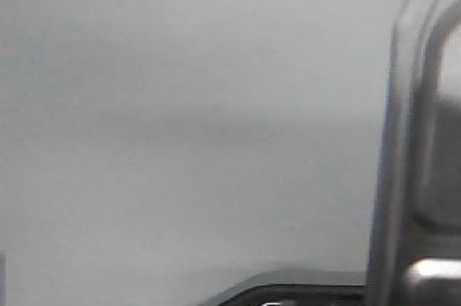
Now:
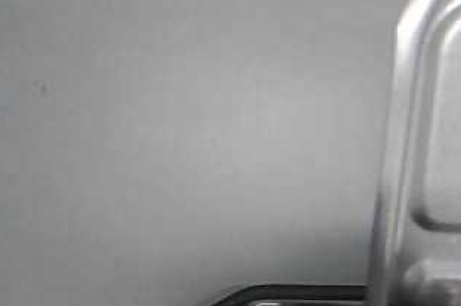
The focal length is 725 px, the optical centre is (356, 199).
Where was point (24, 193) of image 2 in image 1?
[27, 193]
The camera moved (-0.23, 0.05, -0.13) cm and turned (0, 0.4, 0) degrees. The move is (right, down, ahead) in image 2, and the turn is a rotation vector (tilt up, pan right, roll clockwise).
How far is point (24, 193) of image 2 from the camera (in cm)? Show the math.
Match in image 1: (27, 193)
Lens distortion: small
Corrected for the turn = (27, 193) rotated by (0, -0.4, 0) degrees = (21, 193)
Shift in x = 21 − 24 = -3 px, too small to triangulate
Depth ≈ 94.5 cm
